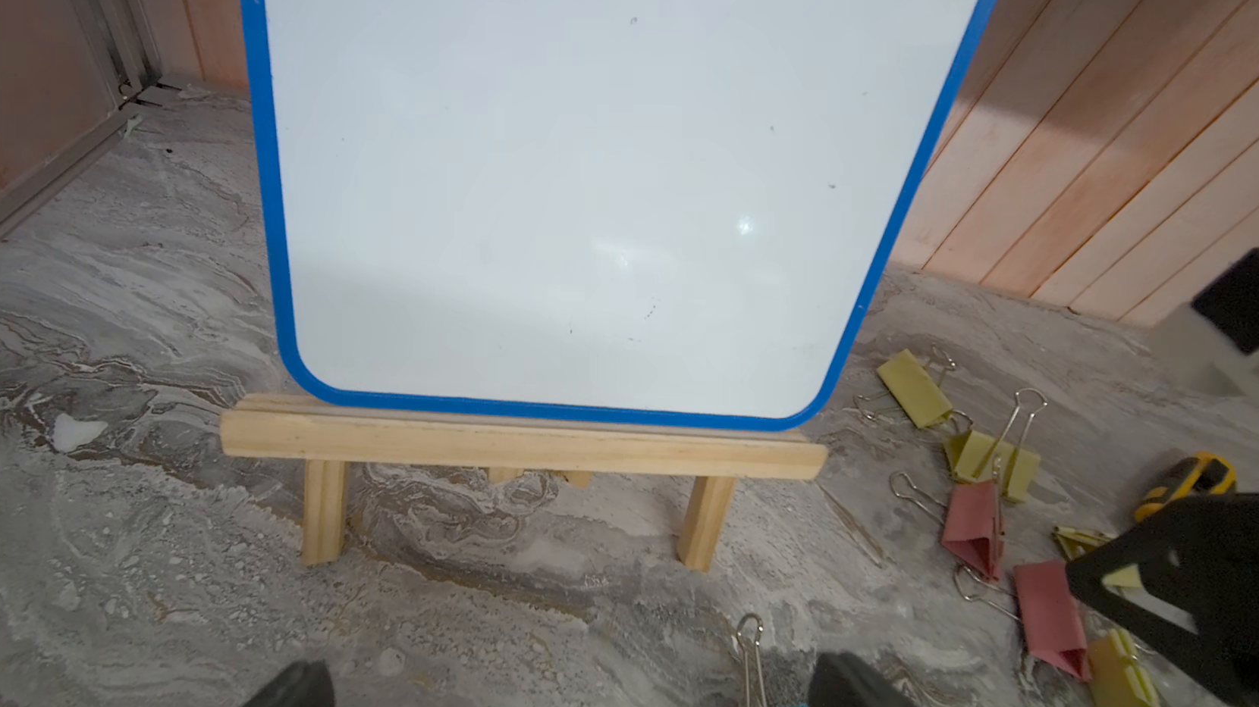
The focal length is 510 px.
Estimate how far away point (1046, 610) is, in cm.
27.5
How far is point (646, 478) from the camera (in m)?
0.283
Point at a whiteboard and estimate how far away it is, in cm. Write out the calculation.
Location: (597, 133)
Edges: (260, 174), (921, 174)
Size in the image = 921 - 260 = 661 px
Actual size ≈ 20.8 cm
Distance from the camera = focal length × actual size / size in the image = 510 × 20.8 / 661 = 16.0 cm
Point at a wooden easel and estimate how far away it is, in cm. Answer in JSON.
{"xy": [274, 423], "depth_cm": 16.6}
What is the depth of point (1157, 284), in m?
0.518
